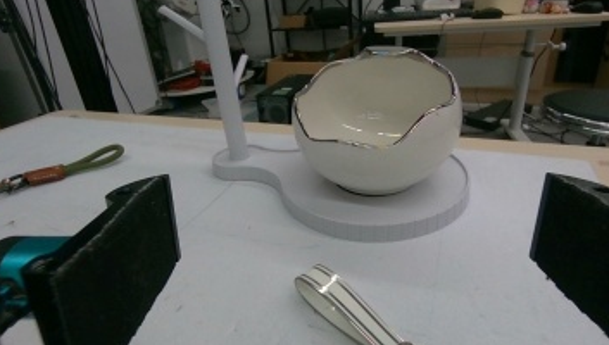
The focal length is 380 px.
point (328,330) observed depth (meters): 0.210
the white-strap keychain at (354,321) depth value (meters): 0.198
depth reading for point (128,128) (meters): 0.561
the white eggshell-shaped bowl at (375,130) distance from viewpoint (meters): 0.352
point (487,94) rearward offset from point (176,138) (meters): 1.700
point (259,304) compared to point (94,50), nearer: point (259,304)
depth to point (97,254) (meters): 0.062
